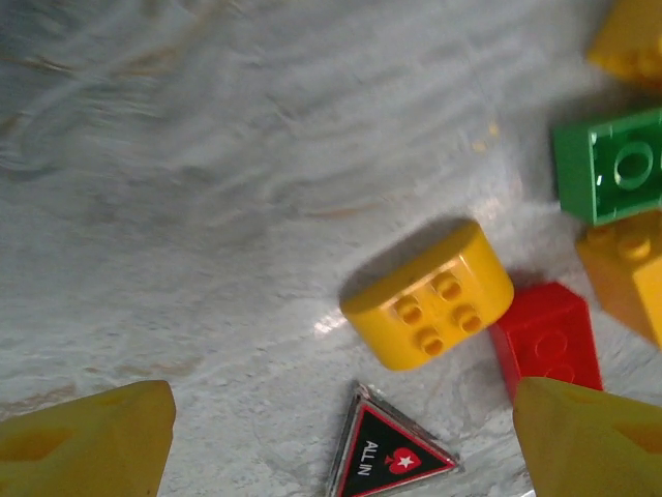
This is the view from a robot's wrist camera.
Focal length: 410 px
Query: Given that the green brick seen at 607,157 won't move, must the yellow brick seen at 453,290 go left or right to reach it?
Result: Right
Query: The green brick seen at 607,157 remains still. In the picture, must the yellow brick seen at 453,290 travel down or up to get to it?
Result: Up
Query: Would the yellow brick seen at 453,290 be too wide to fit between fingers spread 2.1 cm apart? Yes or no?
Result: Yes
